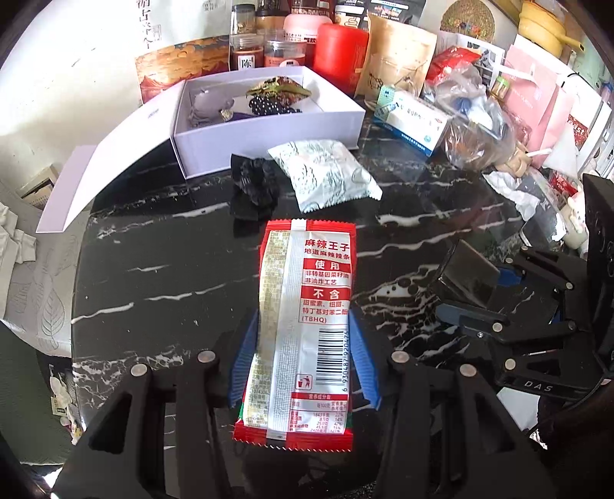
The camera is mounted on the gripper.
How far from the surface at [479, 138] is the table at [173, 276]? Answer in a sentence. The vector from the table at [173, 276] to the surface at [479, 138] has a length of 438 mm.
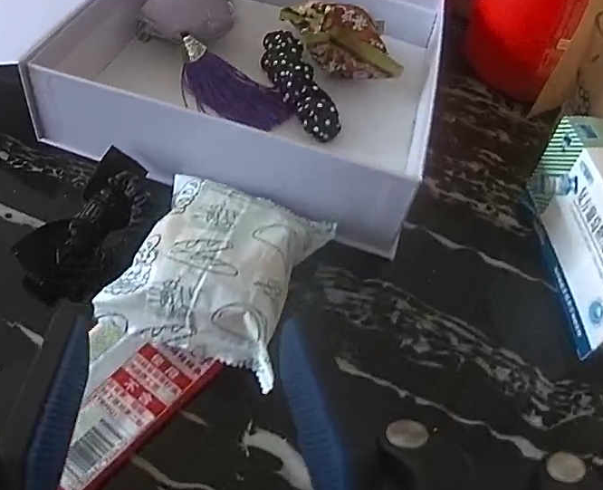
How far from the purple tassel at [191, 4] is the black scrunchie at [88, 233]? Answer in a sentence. The vector from the black scrunchie at [88, 233] to the purple tassel at [191, 4] has a length of 186 mm.
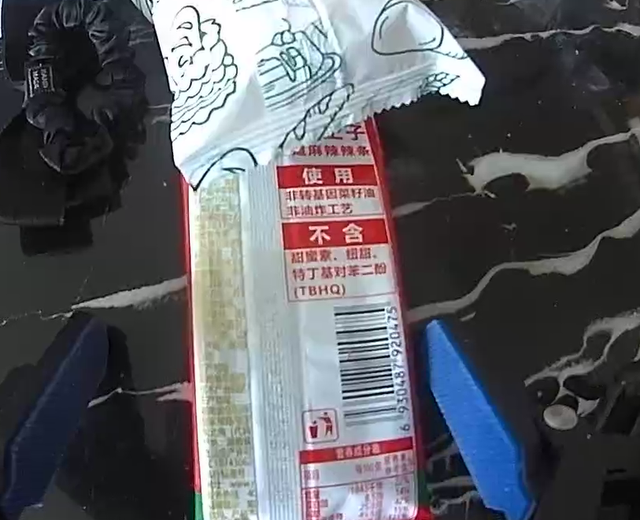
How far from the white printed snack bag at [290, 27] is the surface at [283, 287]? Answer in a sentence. The vector from the surface at [283, 287] to the white printed snack bag at [290, 27] has a length of 62 mm.
